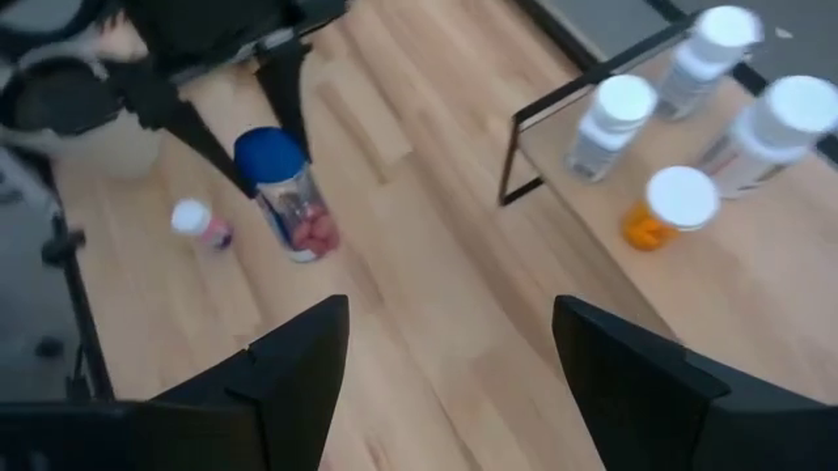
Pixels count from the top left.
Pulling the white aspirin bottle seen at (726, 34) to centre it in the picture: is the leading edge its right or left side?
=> left
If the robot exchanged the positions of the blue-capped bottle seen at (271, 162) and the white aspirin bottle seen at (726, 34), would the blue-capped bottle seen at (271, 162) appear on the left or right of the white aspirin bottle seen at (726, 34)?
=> right
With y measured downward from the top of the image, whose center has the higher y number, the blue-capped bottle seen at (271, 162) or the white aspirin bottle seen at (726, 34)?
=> the blue-capped bottle
